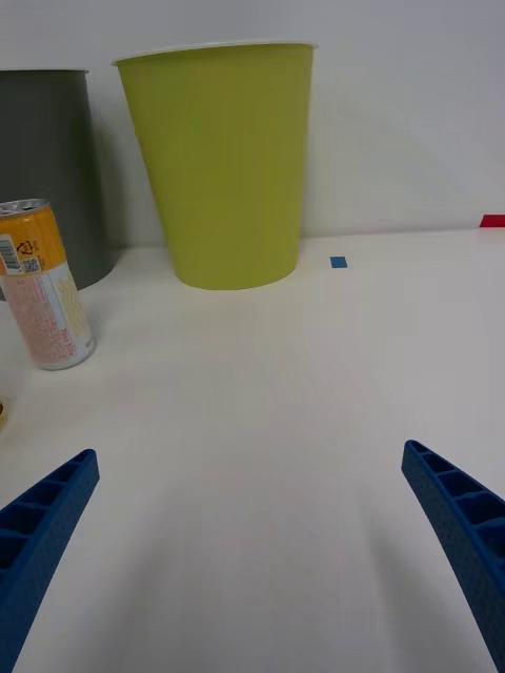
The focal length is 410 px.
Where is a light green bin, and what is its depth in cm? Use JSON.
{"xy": [225, 163], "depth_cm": 39.2}
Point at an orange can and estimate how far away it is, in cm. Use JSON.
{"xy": [44, 285], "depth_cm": 31.5}
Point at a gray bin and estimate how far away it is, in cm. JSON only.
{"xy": [47, 169], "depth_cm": 42.4}
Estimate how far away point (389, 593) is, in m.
0.18
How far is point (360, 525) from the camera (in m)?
0.21
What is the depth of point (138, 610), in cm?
18.5
